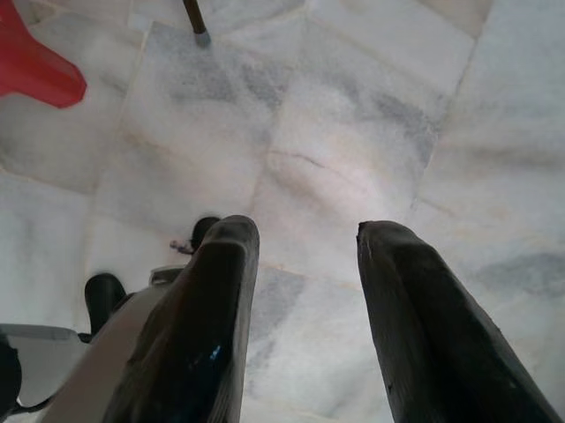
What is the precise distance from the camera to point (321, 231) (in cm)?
65.4

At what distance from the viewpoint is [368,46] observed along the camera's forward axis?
0.64 metres

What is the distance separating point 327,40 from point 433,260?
647mm

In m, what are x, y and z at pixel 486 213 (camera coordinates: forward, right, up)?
(0.661, 0.384, -0.010)

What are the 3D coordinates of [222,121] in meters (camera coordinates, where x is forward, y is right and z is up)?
(0.641, -0.106, 0.157)

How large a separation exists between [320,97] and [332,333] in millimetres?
436

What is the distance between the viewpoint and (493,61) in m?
0.64

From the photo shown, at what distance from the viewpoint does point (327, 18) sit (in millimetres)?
633

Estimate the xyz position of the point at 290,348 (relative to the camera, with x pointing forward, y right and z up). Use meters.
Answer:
(0.668, 0.017, -0.264)

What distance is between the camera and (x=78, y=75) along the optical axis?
61.9 centimetres

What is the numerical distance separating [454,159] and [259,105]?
371 mm

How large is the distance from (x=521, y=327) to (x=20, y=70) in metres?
0.95

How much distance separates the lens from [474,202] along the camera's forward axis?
2.161 feet

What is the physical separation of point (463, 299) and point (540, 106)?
759 millimetres

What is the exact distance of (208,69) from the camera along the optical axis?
2.085ft

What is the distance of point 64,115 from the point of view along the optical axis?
63.6 cm

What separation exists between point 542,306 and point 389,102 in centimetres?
48.4

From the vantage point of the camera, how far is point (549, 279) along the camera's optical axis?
0.67 metres
